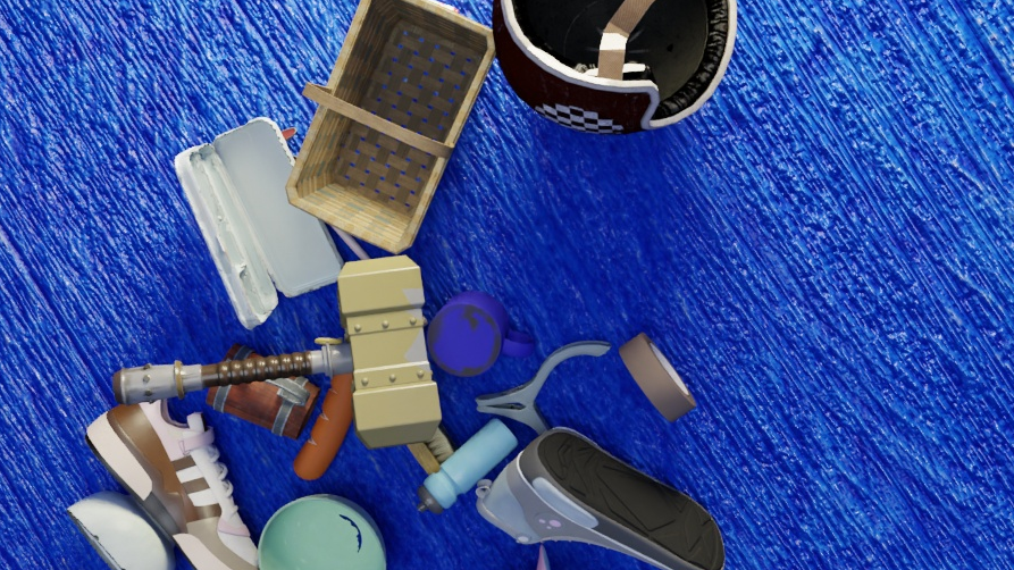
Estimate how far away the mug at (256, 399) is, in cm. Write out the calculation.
Endpoints: (224, 359), (315, 403)
Real size ≈ 11.5 cm
Size in the image = √((315 - 224)² + (403 - 359)²) = 101 px
Focal length ≈ 1040 px
Depth = focal length · real size / size in the image = 1040 · 11.5 / 101 = 118.4 cm
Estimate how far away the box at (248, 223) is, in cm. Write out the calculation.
Endpoints: (220, 135), (293, 297)
Real size ≈ 19.4 cm
Size in the image = √((293 - 220)² + (297 - 135)²) = 178 px
Depth = focal length · real size / size in the image = 1040 · 19.4 / 178 = 113.3 cm
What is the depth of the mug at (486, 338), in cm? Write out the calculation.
Endpoints: (426, 339), (533, 339)
Real size ≈ 11.6 cm
Size in the image = 533 - 426 = 107 px
Depth = focal length · real size / size in the image = 1040 · 11.6 / 107 = 112.7 cm
